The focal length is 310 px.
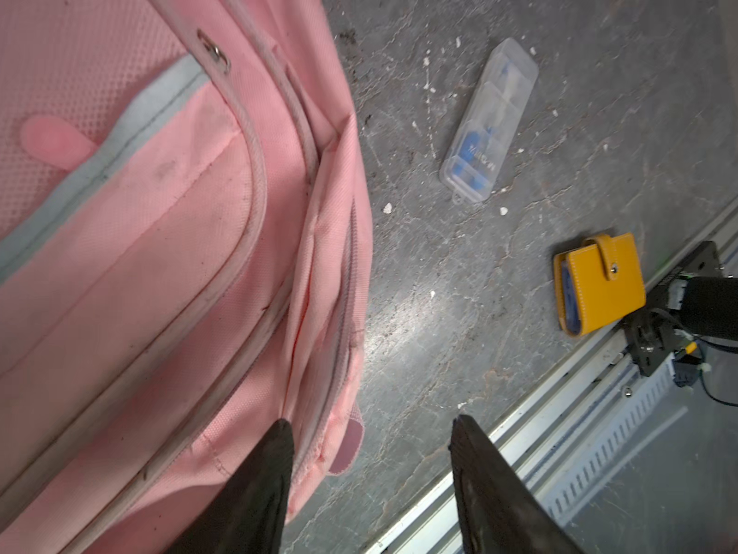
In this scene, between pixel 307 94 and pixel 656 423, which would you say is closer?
pixel 307 94

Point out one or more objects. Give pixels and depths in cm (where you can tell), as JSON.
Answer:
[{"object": "yellow wallet", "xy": [598, 283], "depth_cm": 28.5}, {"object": "clear plastic case", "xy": [490, 120]}, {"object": "bag", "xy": [123, 240], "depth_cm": 10.8}]

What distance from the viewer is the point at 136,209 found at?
0.107m

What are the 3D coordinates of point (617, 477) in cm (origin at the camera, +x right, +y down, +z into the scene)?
(26.5, 19.9, 33.4)

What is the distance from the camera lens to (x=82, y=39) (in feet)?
0.321

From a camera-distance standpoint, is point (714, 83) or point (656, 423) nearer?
point (656, 423)

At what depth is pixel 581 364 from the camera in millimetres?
311

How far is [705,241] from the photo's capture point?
390mm

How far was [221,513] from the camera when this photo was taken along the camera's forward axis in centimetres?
6.1

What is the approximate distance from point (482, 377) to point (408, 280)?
4.19 inches

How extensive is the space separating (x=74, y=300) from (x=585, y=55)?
0.431 m

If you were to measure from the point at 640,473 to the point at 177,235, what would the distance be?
0.493 meters

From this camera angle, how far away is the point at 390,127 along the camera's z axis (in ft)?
0.731

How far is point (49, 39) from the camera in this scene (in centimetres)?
9.4

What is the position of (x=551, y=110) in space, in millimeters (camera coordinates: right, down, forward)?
(173, -147, 285)

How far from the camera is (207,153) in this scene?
0.113 meters

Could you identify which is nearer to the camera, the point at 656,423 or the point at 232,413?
the point at 232,413

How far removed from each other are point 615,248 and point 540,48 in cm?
19.0
